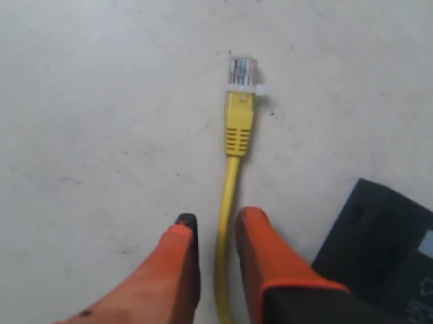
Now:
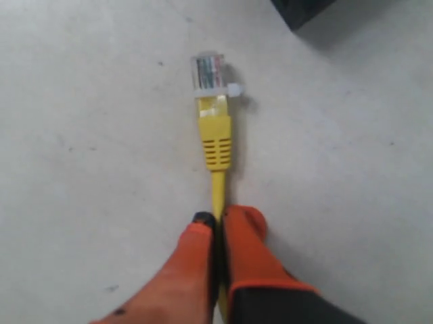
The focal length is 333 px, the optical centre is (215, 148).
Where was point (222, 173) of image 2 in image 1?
moved
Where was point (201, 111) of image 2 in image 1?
moved
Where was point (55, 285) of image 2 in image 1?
out of view
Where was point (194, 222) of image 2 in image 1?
on the gripper
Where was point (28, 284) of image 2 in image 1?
out of view
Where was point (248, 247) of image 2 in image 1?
on the gripper
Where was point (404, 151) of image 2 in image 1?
out of view
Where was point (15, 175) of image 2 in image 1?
out of view
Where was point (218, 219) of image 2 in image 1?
on the gripper
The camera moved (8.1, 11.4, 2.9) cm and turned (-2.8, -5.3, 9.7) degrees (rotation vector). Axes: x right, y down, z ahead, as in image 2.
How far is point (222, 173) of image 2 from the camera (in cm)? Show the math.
Match in image 1: it moved, so can't triangulate
Depth by eye ≈ 11.7 cm
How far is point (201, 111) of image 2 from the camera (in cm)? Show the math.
Match in image 1: it moved, so can't triangulate
Depth by eye ≈ 11.1 cm
